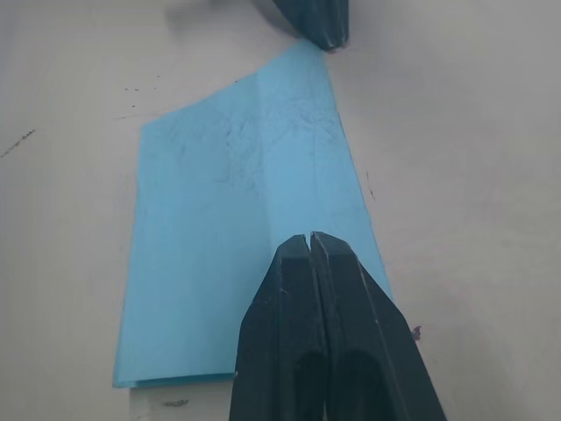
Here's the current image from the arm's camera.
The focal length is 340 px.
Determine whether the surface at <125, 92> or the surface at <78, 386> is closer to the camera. the surface at <78, 386>
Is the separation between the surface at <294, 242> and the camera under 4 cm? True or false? false
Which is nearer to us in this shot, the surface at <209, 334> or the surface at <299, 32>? the surface at <209, 334>
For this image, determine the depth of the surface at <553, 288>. 9.7 cm
